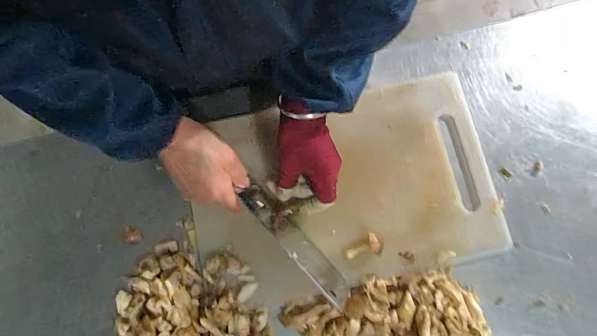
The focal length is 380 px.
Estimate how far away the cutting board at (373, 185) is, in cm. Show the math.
Endpoints: (195, 224), (484, 156)
Real size ~ 38.3 cm
Apparent size = sqrt((484 - 195)**2 + (224 - 156)**2) = 297 px
Distance = focal length * real size / apparent size = 380 * 38.3 / 297 = 49.0 cm
